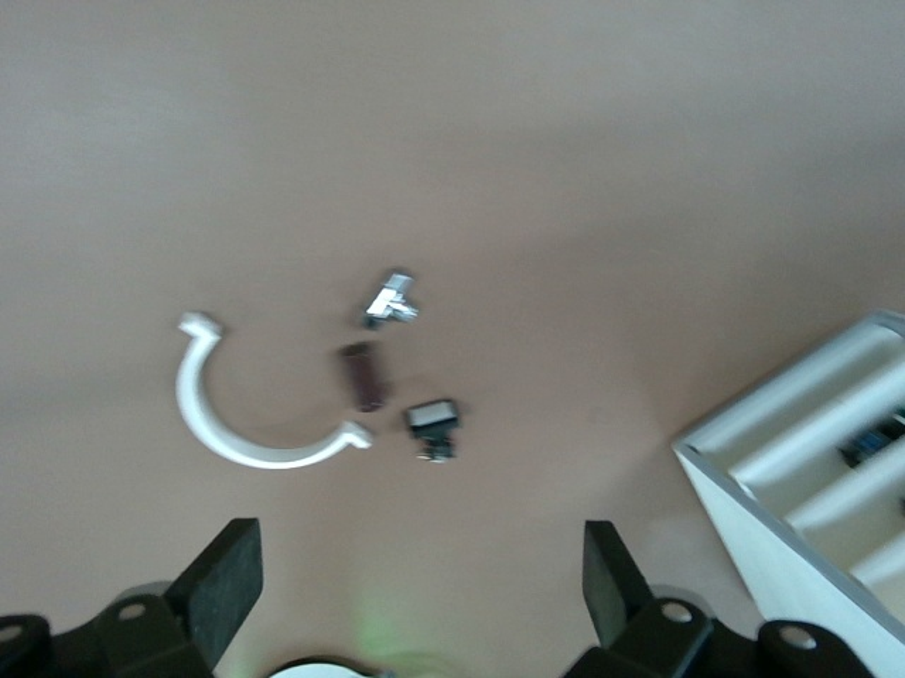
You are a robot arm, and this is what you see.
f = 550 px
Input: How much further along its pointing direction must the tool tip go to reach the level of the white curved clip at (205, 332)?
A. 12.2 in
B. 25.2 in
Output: A
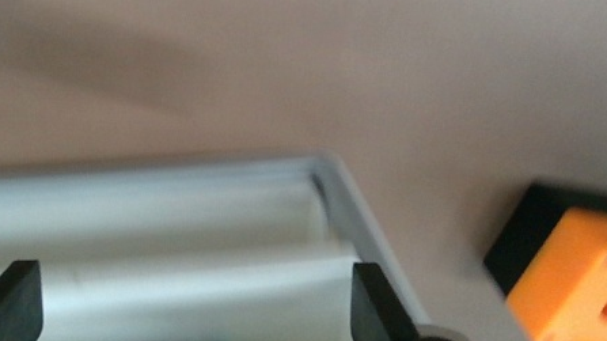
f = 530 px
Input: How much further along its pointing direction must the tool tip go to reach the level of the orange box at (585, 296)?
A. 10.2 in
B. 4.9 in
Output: B
